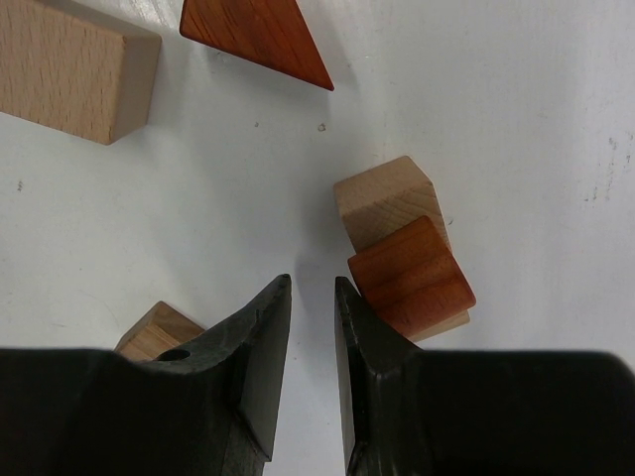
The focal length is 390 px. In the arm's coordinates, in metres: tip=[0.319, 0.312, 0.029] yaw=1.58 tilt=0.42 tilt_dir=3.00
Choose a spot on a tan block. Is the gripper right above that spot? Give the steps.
Tan block: at (69, 69)
Where the gripper would land: (310, 264)
Error right in the image ≈ -0.060 m
Error up in the image ≈ 0.078 m
Image right, in the arm's axes = (cos(yaw), sin(yaw)) = (cos(1.58), sin(1.58)) = (-0.009, 1.000)
Image up, in the arm's axes = (-sin(yaw), cos(yaw)) = (-1.000, -0.009)
Move = error right * image right + error up * image up = -0.060 * (-0.009, 1.000) + 0.078 * (-1.000, -0.009) = (-0.077, -0.061) m
Goal = tip + move = (0.319, 0.312) + (-0.077, -0.061) = (0.242, 0.251) m
Distance to move = sqrt((-0.077)^2 + (-0.061)^2) = 0.098 m
Lined up (within 0.02 m)? 0.098 >= 0.02, so no
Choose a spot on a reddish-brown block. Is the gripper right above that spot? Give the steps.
Reddish-brown block: at (412, 279)
Where the gripper would land: (310, 264)
Error right in the image ≈ 0.031 m
Error up in the image ≈ 0.018 m (as if seen from straight overhead; perspective puts the point's pixel below the landing spot)
Image right, in the arm's axes = (cos(yaw), sin(yaw)) = (cos(1.58), sin(1.58)) = (-0.009, 1.000)
Image up, in the arm's axes = (-sin(yaw), cos(yaw)) = (-1.000, -0.009)
Move = error right * image right + error up * image up = 0.031 * (-0.009, 1.000) + 0.018 * (-1.000, -0.009) = (-0.018, 0.031) m
Goal = tip + move = (0.319, 0.312) + (-0.018, 0.031) = (0.301, 0.343) m
Distance to move = sqrt((-0.018)^2 + 0.031^2) = 0.036 m
Lined up (within 0.02 m)? 0.036 >= 0.02, so no
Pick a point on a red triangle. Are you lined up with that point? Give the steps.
Red triangle: at (263, 34)
Where the gripper would land: (310, 264)
Error right in the image ≈ -0.010 m
Error up in the image ≈ 0.085 m
Image right, in the arm's axes = (cos(yaw), sin(yaw)) = (cos(1.58), sin(1.58)) = (-0.009, 1.000)
Image up, in the arm's axes = (-sin(yaw), cos(yaw)) = (-1.000, -0.009)
Move = error right * image right + error up * image up = -0.010 * (-0.009, 1.000) + 0.085 * (-1.000, -0.009) = (-0.085, -0.011) m
Goal = tip + move = (0.319, 0.312) + (-0.085, -0.011) = (0.234, 0.301) m
Distance to move = sqrt((-0.085)^2 + (-0.011)^2) = 0.086 m
Lined up (within 0.02 m)? 0.086 >= 0.02, so no
